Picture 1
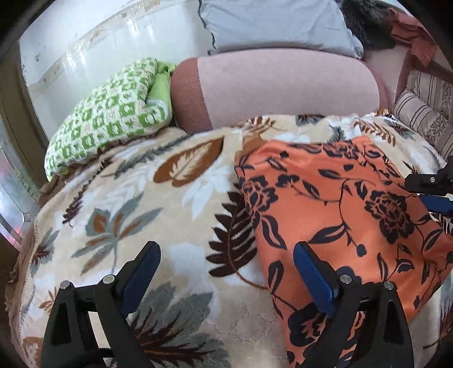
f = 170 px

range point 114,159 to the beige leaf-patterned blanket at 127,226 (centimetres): 22.0
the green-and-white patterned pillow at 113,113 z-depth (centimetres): 32.8
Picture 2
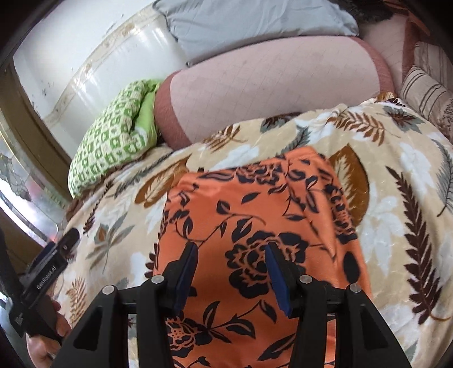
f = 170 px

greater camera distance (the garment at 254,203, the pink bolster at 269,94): pink bolster
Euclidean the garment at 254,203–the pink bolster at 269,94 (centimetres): 34.2
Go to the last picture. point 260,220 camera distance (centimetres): 17.5
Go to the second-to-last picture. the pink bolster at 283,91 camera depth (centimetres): 39.4
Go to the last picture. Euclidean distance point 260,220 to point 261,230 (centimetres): 1.2
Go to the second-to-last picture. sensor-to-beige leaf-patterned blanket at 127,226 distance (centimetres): 23.7
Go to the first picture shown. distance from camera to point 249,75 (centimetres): 38.3
